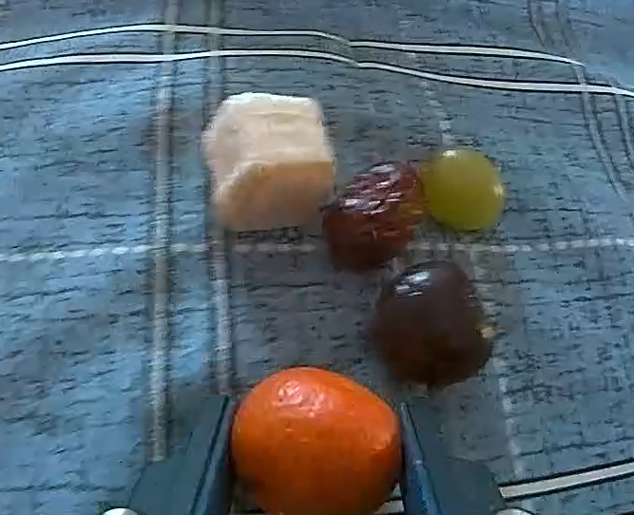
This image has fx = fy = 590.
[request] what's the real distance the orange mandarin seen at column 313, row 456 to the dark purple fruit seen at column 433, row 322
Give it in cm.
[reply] 4.5
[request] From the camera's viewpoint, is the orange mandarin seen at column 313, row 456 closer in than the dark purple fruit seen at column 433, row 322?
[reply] yes
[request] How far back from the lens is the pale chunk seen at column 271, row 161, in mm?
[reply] 136
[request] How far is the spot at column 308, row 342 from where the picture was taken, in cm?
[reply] 13.9
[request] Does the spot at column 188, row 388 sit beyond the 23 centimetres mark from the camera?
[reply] no
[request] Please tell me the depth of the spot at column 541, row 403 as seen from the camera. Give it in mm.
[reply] 142
